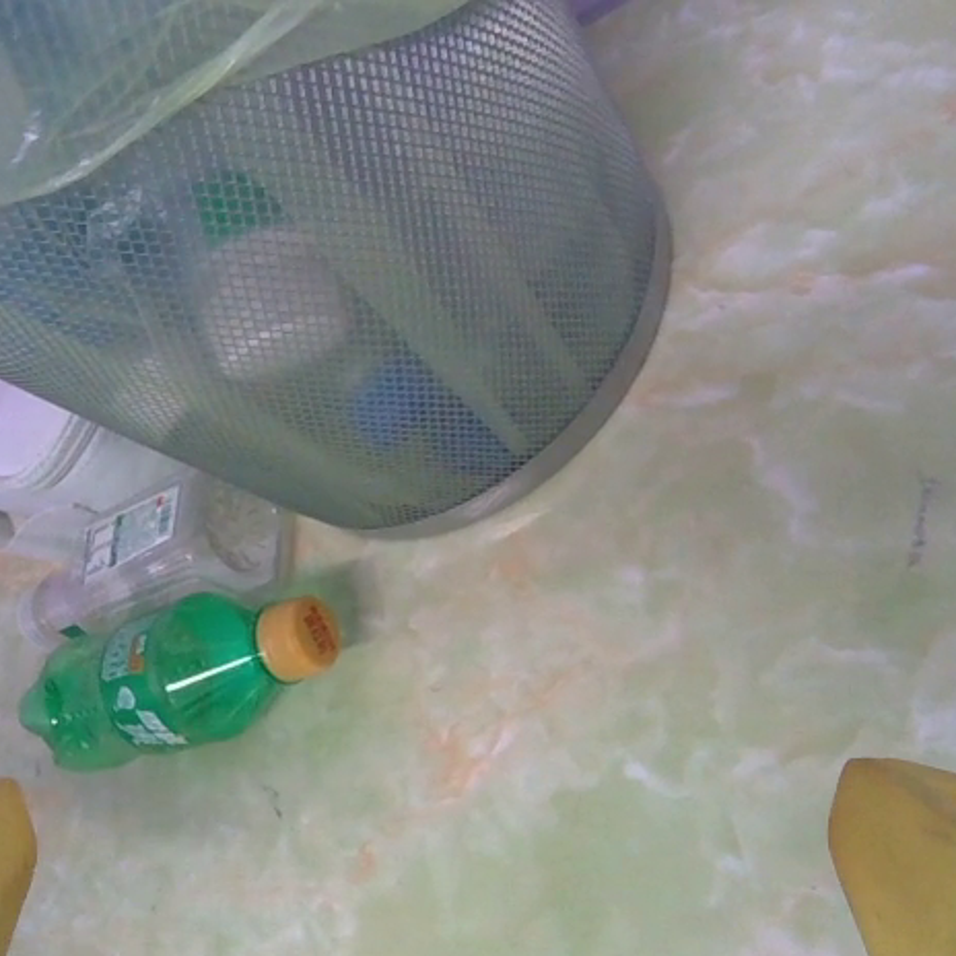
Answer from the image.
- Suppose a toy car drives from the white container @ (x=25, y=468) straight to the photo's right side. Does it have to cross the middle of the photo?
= yes
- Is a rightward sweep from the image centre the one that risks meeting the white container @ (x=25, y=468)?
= no
